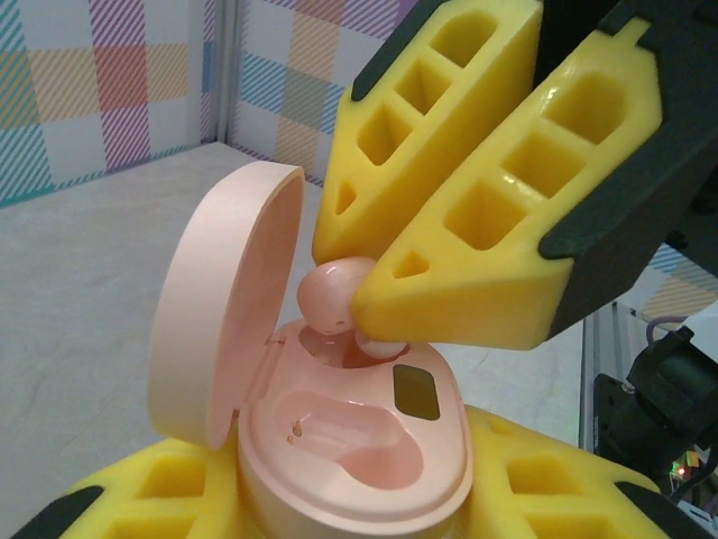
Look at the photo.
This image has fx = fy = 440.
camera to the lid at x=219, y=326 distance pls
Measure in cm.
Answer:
About 6.1 cm from the camera.
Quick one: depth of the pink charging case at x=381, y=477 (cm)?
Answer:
7.0 cm.
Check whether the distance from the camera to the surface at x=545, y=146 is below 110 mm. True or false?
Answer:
true
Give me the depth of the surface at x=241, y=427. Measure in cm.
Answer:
I'd say 7.2 cm.
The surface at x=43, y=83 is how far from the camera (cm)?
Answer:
Estimated at 55.0 cm.
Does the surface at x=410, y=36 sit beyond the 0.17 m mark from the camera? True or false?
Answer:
false
